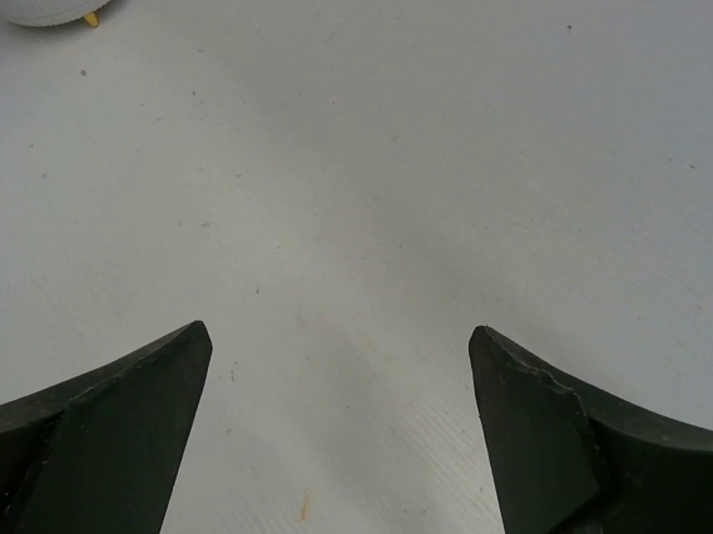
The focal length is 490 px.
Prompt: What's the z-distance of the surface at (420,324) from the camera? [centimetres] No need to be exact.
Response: ~31 centimetres.

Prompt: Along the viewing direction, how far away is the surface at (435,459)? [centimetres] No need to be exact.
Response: ~27 centimetres.

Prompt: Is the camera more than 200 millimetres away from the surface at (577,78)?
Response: Yes.

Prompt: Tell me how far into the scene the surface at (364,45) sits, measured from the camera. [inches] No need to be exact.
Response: ~16 inches.

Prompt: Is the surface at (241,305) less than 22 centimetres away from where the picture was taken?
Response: No.

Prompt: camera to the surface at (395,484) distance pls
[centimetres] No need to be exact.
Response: ~27 centimetres.

